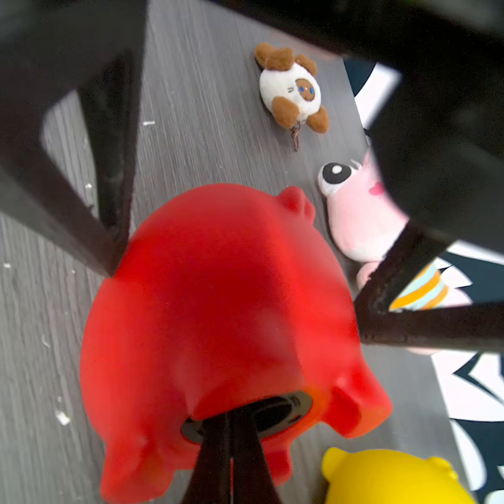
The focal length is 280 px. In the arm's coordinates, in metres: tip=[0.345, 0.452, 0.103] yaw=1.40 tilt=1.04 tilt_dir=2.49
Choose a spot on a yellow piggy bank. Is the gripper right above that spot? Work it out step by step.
Yellow piggy bank: pixel (372, 476)
Going straight down, the gripper lands at: (245, 415)
Offset right in the picture ≈ 0.146 m
Offset up in the picture ≈ -0.044 m
Picture right, in the arm's axes = (cos(yaw), sin(yaw)) = (cos(1.40), sin(1.40)) = (0.170, 0.985)
Picture up, in the arm's axes = (-sin(yaw), cos(yaw)) = (-0.985, 0.170)
Move = offset right · picture right + offset up · picture up = 0.146 · (0.170, 0.985) + (-0.044) · (-0.985, 0.170) = (0.068, 0.136) m
Goal = tip + move = (0.345, 0.452) + (0.068, 0.136) = (0.413, 0.588) m
Length of the move = √(0.068² + 0.136²) = 0.152 m
Lined up (within 0.02 m)? 0.152 ≥ 0.02, so no
